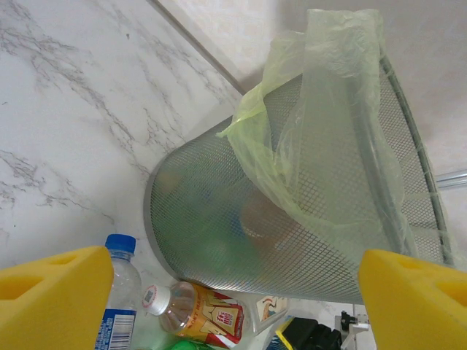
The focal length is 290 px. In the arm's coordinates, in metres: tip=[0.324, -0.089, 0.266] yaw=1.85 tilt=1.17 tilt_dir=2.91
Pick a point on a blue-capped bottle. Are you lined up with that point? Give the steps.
Blue-capped bottle: pixel (120, 284)
Where the gripper would land if it went straight down: (17, 281)
Error right in the picture ~ 0.069 m
Error up in the picture ~ 0.000 m
Picture right, in the arm's axes = (cos(yaw), sin(yaw)) = (cos(1.85), sin(1.85)) = (-0.276, 0.961)
Picture up, in the arm's axes = (-sin(yaw), cos(yaw)) = (-0.961, -0.276)
Move = error right * picture right + error up * picture up = 0.069 * (-0.276, 0.961) + 0.000 * (-0.961, -0.276) = (-0.019, 0.066) m
Goal = tip + move = (0.324, -0.089) + (-0.019, 0.066) = (0.305, -0.023) m
Length of the move = sqrt((-0.019)**2 + 0.066**2) = 0.069 m
Lined up (within 0.02 m)? 0.069 >= 0.02, so no
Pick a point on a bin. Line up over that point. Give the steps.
Bin: pixel (219, 219)
Where the gripper would land if it went straight down: (17, 281)
Error right in the picture ~ 0.113 m
Error up in the picture ~ 0.058 m
Picture right, in the arm's axes = (cos(yaw), sin(yaw)) = (cos(1.85), sin(1.85)) = (-0.276, 0.961)
Picture up, in the arm's axes = (-sin(yaw), cos(yaw)) = (-0.961, -0.276)
Move = error right * picture right + error up * picture up = 0.113 * (-0.276, 0.961) + 0.058 * (-0.961, -0.276) = (-0.087, 0.093) m
Goal = tip + move = (0.324, -0.089) + (-0.087, 0.093) = (0.237, 0.004) m
Length of the move = sqrt((-0.087)**2 + 0.093**2) = 0.127 m
Lined up before moving (within 0.02 m)? 0.127 >= 0.02, so no
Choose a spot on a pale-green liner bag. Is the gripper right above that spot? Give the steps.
Pale-green liner bag: pixel (320, 109)
Where the gripper would land if it went straight down: (17, 281)
Error right in the picture ~ 0.072 m
Error up in the picture ~ 0.099 m
Picture right, in the arm's axes = (cos(yaw), sin(yaw)) = (cos(1.85), sin(1.85)) = (-0.276, 0.961)
Picture up, in the arm's axes = (-sin(yaw), cos(yaw)) = (-0.961, -0.276)
Move = error right * picture right + error up * picture up = 0.072 * (-0.276, 0.961) + 0.099 * (-0.961, -0.276) = (-0.115, 0.042) m
Goal = tip + move = (0.324, -0.089) + (-0.115, 0.042) = (0.209, -0.047) m
Length of the move = sqrt((-0.115)**2 + 0.042**2) = 0.122 m
Lined up (within 0.02 m)? 0.122 >= 0.02, so no
